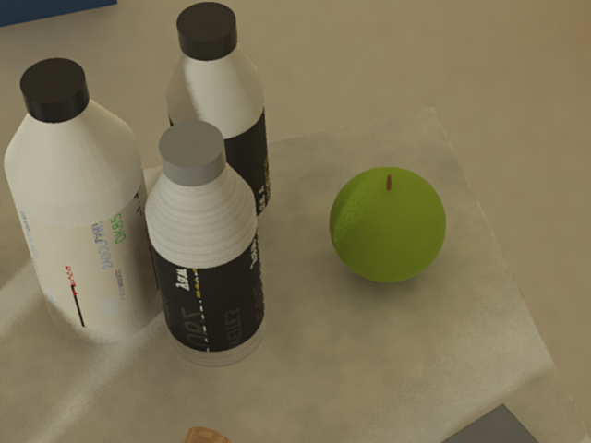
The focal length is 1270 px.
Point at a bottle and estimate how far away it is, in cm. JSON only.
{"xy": [82, 207], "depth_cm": 60.2}
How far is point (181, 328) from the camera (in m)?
0.66
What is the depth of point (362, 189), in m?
0.68
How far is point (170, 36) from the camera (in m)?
2.03
